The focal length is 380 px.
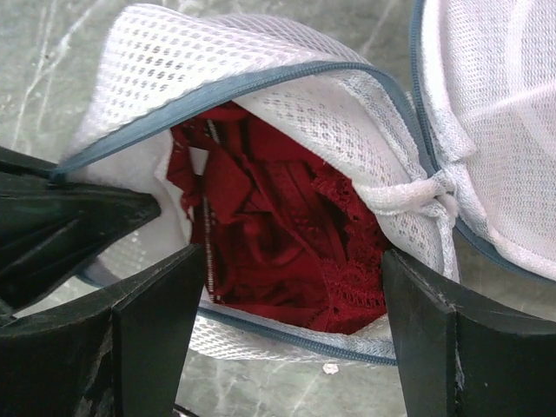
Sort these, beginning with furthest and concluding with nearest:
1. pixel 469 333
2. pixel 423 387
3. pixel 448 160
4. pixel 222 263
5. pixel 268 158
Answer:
pixel 222 263 → pixel 268 158 → pixel 448 160 → pixel 423 387 → pixel 469 333

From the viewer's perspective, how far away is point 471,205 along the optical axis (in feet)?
0.47

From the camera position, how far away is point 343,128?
11.5 cm

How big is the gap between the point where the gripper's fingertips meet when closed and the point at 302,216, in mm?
17

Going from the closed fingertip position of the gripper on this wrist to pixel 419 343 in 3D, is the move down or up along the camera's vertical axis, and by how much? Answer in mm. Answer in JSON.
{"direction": "down", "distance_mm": 18}

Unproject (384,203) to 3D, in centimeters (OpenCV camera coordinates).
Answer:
(3.3, -0.1, 11.6)

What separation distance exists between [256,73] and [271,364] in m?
0.19

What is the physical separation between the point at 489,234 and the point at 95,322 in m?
0.14

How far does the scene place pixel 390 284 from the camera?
132 millimetres

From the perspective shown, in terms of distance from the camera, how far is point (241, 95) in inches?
4.32

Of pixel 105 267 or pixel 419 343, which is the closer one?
pixel 419 343

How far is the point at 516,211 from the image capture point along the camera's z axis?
142 mm

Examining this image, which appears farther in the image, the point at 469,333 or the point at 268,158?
the point at 268,158

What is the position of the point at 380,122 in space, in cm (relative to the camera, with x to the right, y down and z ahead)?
(3.3, -2.8, 12.1)

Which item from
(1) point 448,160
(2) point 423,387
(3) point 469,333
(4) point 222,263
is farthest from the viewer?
(4) point 222,263

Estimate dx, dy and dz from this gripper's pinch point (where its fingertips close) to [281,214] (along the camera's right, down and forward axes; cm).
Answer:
(-0.5, -1.6, 0.8)

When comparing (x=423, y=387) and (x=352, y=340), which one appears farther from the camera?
(x=352, y=340)

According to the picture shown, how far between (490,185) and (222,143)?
114 mm

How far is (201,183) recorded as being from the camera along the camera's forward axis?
0.626 ft

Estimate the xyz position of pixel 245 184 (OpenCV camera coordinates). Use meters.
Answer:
(-0.014, -0.011, 0.173)

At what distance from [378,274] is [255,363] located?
141 mm

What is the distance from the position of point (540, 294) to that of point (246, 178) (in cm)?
14.8

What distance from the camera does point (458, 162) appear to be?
0.14 meters

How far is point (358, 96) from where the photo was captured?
11.9cm

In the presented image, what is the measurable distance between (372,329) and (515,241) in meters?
0.07

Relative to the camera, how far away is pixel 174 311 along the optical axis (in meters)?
0.12

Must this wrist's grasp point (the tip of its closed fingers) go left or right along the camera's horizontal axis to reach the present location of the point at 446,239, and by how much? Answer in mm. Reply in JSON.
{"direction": "right", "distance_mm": 52}
